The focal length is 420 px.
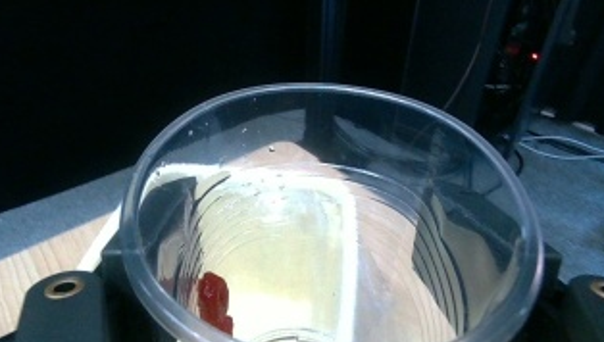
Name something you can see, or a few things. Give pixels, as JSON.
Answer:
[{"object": "clear plastic cup", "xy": [397, 250]}]

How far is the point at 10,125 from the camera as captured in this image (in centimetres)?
107.2

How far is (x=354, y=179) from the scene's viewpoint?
146mm

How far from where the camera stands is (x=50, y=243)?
1.457 feet

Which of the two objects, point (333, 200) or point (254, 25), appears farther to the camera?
point (254, 25)

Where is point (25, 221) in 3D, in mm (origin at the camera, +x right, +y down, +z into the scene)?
(-883, 162, 1257)

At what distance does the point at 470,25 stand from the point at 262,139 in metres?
1.269

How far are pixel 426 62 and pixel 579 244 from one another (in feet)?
2.409

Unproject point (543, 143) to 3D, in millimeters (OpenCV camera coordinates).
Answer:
(988, -112, 1810)

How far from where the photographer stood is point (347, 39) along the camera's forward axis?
4.729 ft

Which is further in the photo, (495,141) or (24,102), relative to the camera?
(495,141)

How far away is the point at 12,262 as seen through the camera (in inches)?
16.49

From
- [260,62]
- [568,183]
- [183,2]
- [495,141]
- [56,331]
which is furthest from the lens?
[495,141]

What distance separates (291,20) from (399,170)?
140.3 cm

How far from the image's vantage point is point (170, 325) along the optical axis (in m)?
0.060

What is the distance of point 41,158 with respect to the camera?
1169 millimetres

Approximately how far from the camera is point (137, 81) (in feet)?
4.028

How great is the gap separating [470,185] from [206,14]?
129.0 centimetres
